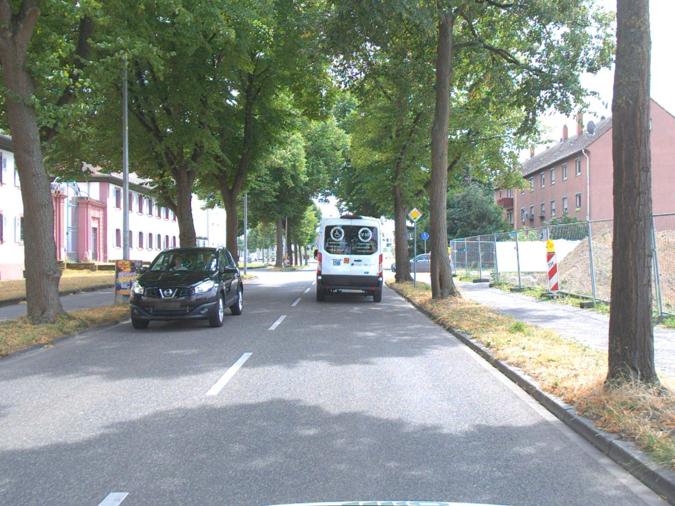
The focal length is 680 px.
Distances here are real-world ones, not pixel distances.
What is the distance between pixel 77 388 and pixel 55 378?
940mm

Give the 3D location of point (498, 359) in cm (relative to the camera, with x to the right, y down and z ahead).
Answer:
(222, 139, 932)

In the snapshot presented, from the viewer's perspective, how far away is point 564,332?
11558 millimetres

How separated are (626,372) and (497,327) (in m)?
6.38

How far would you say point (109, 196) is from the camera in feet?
175

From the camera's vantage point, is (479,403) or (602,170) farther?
(602,170)

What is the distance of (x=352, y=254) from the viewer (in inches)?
771

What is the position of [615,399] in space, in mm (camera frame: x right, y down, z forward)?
(2438, 1230, 5901)

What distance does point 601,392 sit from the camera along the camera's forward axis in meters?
6.23

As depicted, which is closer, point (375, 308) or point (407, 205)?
point (375, 308)

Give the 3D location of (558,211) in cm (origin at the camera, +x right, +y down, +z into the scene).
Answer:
(1983, -352, 6041)

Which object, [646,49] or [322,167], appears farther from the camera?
[322,167]

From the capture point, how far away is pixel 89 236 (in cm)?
4928

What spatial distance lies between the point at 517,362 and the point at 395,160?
66.8 feet

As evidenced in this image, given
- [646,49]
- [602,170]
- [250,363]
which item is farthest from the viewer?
[602,170]

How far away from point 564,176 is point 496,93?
41.3m

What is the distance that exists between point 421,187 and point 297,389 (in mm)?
21927

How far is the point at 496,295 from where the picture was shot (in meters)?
21.5

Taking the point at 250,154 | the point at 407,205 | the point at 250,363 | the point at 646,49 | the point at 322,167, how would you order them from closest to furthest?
the point at 646,49, the point at 250,363, the point at 407,205, the point at 250,154, the point at 322,167

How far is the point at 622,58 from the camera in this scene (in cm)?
635

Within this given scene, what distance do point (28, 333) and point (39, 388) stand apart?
4.33 m

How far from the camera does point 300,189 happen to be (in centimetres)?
5835

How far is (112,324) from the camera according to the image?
575 inches
